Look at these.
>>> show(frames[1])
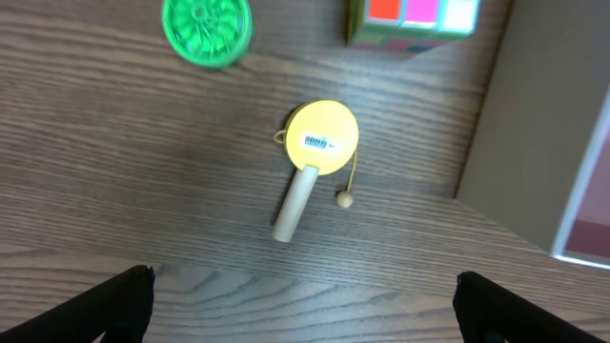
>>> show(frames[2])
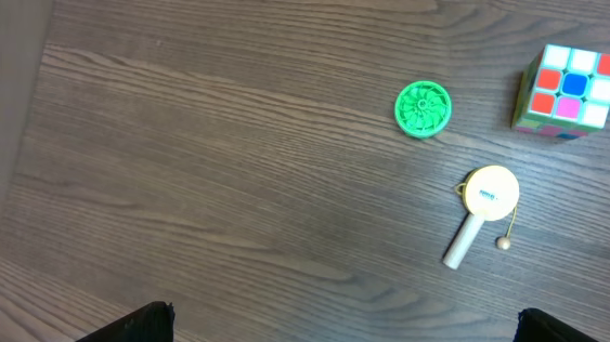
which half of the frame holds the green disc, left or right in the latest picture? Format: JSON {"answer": "right"}
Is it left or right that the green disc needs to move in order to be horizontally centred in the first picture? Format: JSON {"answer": "right"}
